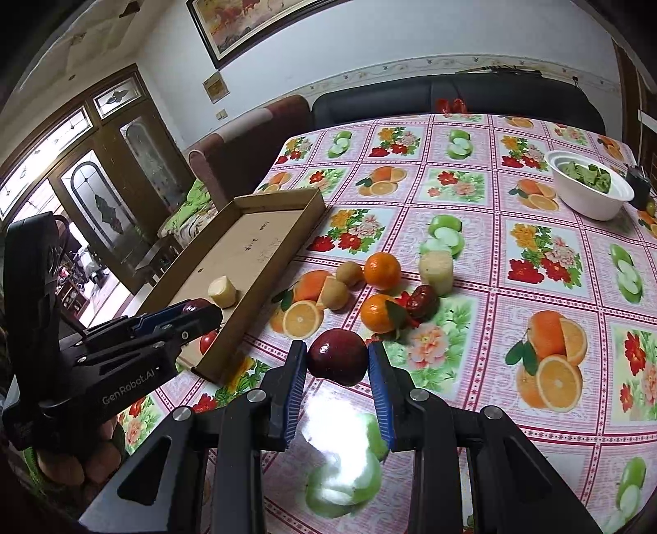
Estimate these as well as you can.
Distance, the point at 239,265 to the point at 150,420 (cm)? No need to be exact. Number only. 25
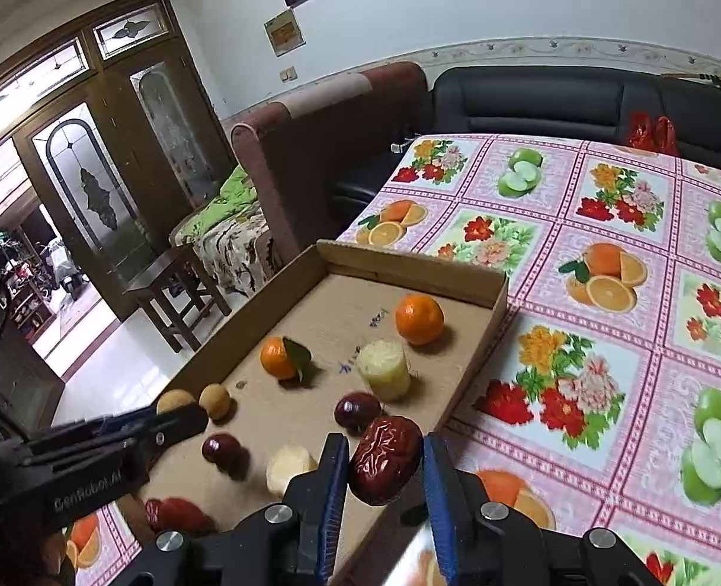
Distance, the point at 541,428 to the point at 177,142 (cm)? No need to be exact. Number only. 331
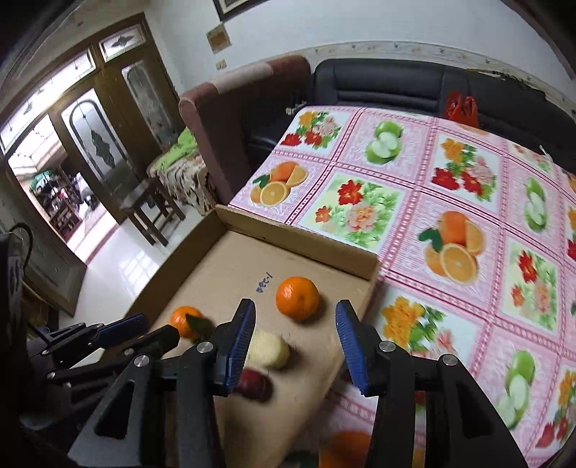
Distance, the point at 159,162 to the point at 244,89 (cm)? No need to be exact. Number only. 134
